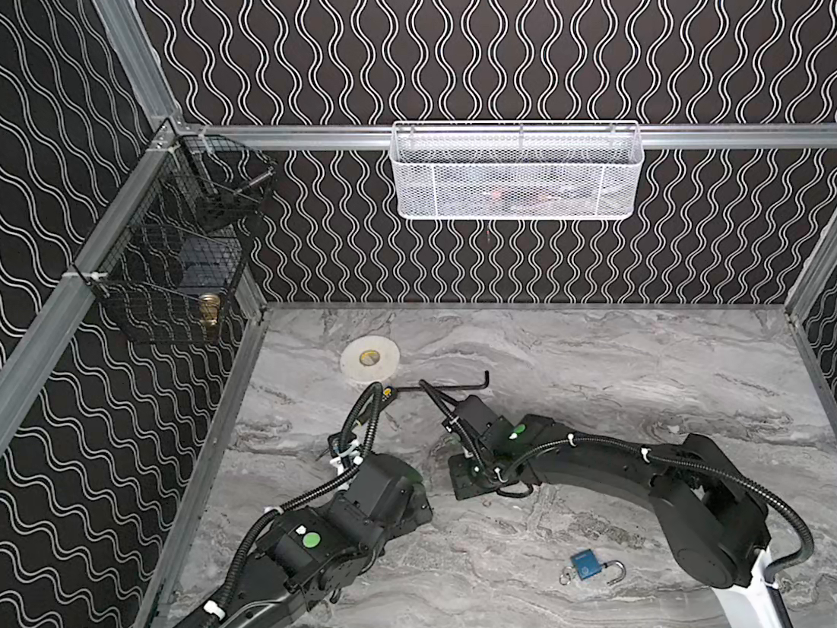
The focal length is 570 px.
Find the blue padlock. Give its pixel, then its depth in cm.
(586, 564), 87.4 cm
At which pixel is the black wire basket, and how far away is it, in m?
(170, 264), 0.956 m
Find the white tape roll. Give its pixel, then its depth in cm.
(367, 359), 112.9 cm
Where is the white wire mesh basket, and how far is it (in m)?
(512, 171), 0.615 m
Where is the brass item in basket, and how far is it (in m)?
(209, 302), 0.826 m
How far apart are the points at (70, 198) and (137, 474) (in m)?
0.406
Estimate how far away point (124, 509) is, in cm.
82.9
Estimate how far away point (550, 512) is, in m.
0.931
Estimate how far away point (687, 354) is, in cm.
114.8
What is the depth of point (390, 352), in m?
1.143
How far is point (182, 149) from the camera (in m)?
0.934
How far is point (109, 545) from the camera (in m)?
0.808
